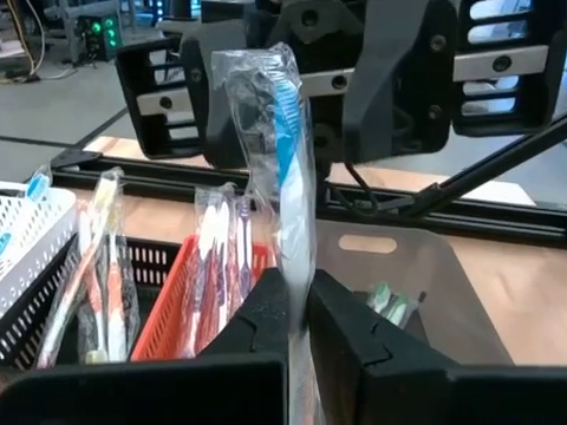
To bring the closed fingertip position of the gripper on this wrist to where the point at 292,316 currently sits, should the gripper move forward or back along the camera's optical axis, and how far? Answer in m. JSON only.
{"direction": "back", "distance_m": 0.024}

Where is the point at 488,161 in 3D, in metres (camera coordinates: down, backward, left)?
(-0.060, -0.462, -0.240)

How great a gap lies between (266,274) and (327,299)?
0.80 inches

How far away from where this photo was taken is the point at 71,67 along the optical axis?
3842 millimetres

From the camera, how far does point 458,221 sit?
51.5 cm

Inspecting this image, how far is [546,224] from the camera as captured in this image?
529 millimetres

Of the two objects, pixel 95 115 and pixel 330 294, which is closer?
pixel 330 294

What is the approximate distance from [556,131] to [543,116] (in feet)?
1.097

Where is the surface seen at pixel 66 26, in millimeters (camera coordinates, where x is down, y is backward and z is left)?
(-1813, -3595, 2115)

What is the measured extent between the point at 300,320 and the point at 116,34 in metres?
4.695

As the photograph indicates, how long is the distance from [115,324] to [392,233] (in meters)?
0.265

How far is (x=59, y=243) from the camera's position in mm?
334

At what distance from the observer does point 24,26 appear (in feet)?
11.499

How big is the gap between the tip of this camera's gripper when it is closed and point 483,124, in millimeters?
112

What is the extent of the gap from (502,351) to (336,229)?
16.7 centimetres

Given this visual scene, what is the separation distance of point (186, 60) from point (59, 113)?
3291mm

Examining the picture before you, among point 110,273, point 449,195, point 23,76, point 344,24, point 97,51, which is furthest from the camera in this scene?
point 97,51

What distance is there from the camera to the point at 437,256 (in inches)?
14.43

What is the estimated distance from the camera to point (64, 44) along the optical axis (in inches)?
149.60

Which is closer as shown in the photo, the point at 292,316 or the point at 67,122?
the point at 292,316

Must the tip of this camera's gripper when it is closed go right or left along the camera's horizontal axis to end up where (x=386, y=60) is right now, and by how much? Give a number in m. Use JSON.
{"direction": "right", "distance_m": 0.027}

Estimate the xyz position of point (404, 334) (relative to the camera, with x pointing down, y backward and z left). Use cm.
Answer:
(2.2, -7.0, -2.2)

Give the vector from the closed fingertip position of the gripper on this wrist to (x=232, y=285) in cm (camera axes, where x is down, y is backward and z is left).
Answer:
(4.4, -22.7, 5.0)

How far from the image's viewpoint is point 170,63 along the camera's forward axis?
179 millimetres

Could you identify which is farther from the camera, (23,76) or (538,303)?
(23,76)

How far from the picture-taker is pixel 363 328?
71 mm

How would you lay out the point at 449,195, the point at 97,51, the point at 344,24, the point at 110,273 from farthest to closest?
the point at 97,51 → the point at 449,195 → the point at 110,273 → the point at 344,24
